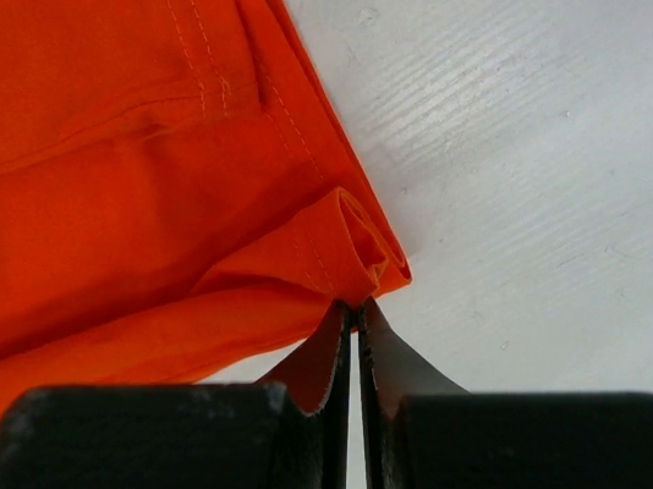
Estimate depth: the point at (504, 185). 175mm
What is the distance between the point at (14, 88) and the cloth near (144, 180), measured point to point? 44mm
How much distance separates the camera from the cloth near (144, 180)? 169mm
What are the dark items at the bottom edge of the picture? Gripper fingers
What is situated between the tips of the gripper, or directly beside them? A folded corner of the orange fabric is at the tips of the gripper.
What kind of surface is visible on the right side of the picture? A pale, glossy, flat surface
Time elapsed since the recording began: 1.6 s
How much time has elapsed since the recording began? 1.6 s
